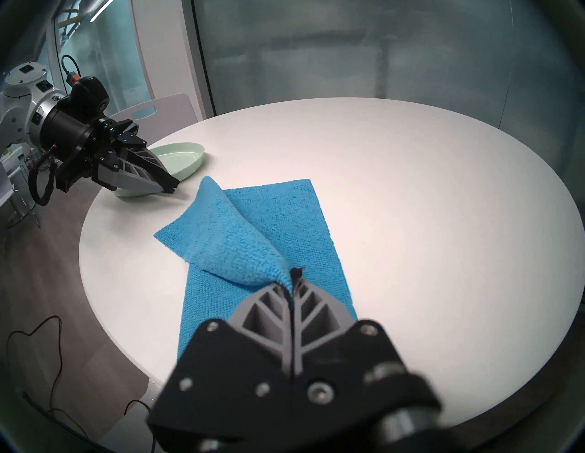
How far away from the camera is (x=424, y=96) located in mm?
714

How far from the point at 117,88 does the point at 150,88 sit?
0.947 m

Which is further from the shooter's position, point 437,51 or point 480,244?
point 437,51

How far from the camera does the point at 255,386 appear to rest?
5.1 cm

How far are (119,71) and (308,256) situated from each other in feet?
8.231

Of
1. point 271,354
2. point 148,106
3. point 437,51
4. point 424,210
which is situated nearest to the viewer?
point 271,354

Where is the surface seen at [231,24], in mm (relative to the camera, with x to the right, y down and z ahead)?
(-274, -922, 903)

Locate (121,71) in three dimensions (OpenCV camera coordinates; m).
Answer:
(-1.499, -1.331, 1.630)

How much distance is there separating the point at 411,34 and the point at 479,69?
25.0 centimetres

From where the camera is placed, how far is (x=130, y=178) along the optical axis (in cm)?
24.0

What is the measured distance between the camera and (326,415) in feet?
0.139

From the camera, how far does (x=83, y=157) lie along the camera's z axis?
213mm

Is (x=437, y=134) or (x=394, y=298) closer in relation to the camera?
(x=394, y=298)

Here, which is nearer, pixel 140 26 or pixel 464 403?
pixel 464 403

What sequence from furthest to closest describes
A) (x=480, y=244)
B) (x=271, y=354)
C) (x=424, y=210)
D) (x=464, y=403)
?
(x=424, y=210) > (x=480, y=244) > (x=464, y=403) > (x=271, y=354)

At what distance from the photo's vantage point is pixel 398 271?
0.184 m

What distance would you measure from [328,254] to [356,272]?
0.030 m

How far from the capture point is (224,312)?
16.3cm

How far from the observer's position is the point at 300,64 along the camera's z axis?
0.881 meters

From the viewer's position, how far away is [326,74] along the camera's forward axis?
0.854m

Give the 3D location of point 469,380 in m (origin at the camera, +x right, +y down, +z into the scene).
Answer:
(0.113, 0.101, 0.109)

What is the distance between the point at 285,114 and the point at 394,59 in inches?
18.35

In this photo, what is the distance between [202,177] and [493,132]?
653 millimetres
